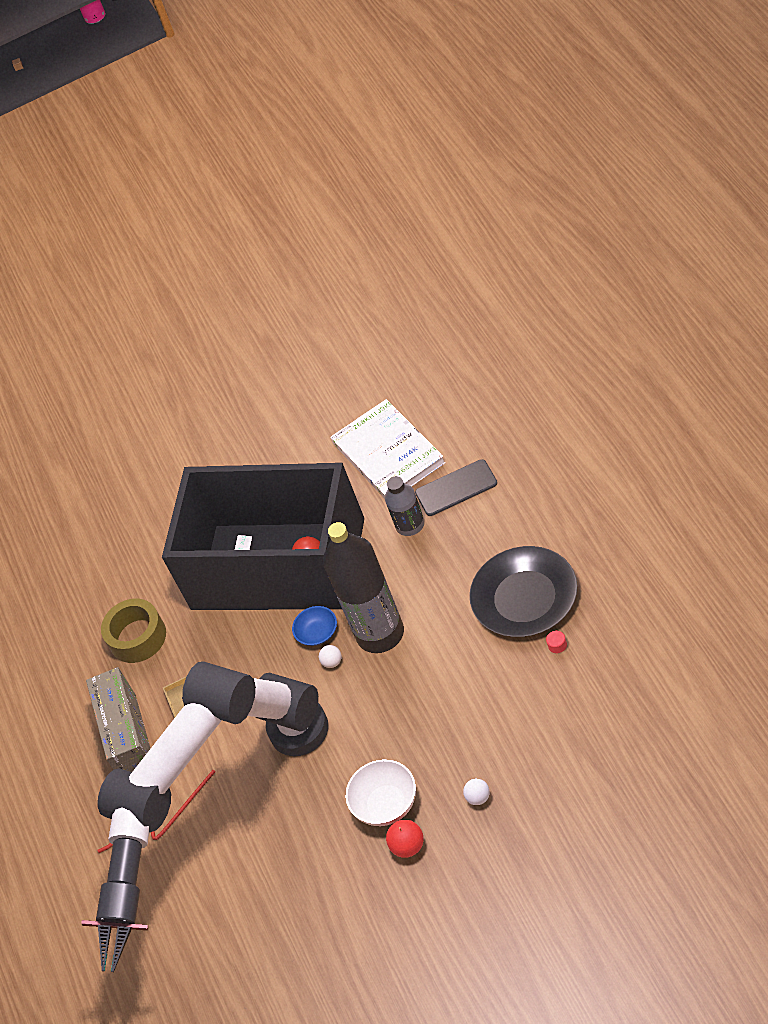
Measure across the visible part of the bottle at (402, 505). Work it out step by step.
Physical span ≈ 5.2 cm
Edge pixels: (389, 510), (417, 500)
Span in pixels = √((417 − 389)² + (510 − 500)²) = 30 px
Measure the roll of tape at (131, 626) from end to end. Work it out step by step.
Physical span ≈ 11.7 cm
Edge pixels: (118, 604), (149, 657)
Span in pixels = √((149 − 118)² + (657 − 604)²) = 61 px
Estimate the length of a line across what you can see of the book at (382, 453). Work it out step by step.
Physical span ≈ 13.5 cm
Edge pixels: (362, 473), (412, 426)
Span in pixels = √((412 − 362)² + (473 − 426)²) = 69 px
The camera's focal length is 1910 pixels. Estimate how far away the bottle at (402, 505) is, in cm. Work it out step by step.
Depth = focal length × physical span / span in pixels = 1910 × 5.2 / 30 = 331.1 cm
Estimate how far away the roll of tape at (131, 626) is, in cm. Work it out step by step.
Depth = focal length × physical span / span in pixels = 1910 × 11.7 / 61 = 366.3 cm
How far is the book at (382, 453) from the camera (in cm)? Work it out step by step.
Depth = focal length × physical span / span in pixels = 1910 × 13.5 / 69 = 373.7 cm
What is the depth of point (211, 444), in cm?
371.8
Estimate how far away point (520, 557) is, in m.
3.374
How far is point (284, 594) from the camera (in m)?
3.399
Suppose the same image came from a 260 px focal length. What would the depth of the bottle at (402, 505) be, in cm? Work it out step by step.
Depth = focal length × physical span / span in pixels = 260 × 5.2 / 30 = 45.1 cm
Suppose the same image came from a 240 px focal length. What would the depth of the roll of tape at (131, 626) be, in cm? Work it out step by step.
Depth = focal length × physical span / span in pixels = 240 × 11.7 / 61 = 46.0 cm
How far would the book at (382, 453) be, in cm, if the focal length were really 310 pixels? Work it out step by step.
Depth = focal length × physical span / span in pixels = 310 × 13.5 / 69 = 60.7 cm
